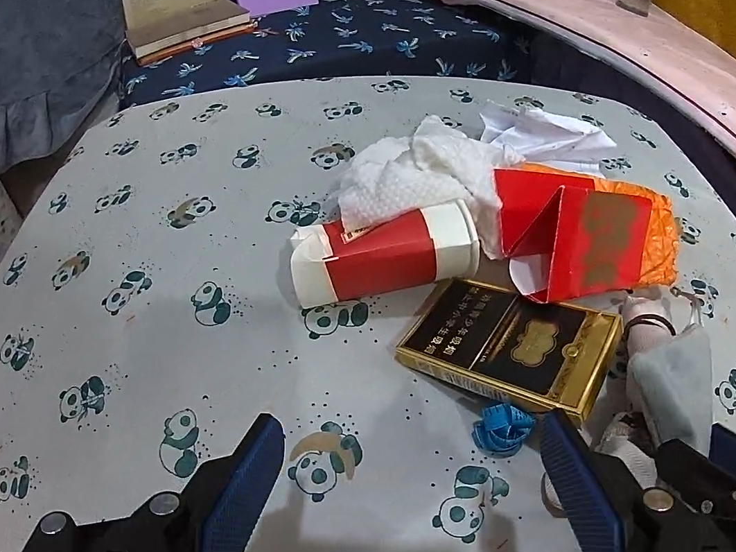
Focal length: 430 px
Suppose the robot is aiming for the red packet near 571,240 but is positioned above the crushed paper cup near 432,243 by mistake. To fix this, should it move right or left?

right

Suppose the picture is reflected across a vertical line. Would the crushed paper cup then sit to the right or left of the red packet near 571,240?

right

